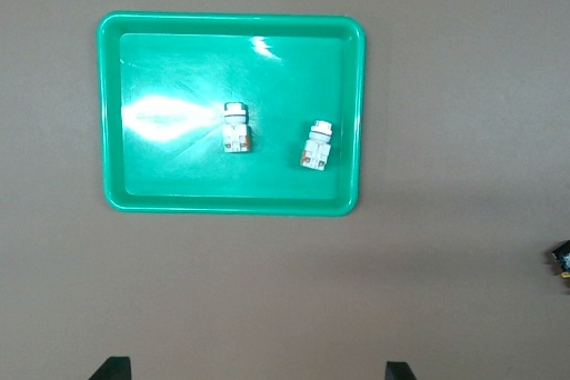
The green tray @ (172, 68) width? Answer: 33.6 centimeters.
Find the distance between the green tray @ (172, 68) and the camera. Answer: 56.5 centimeters.
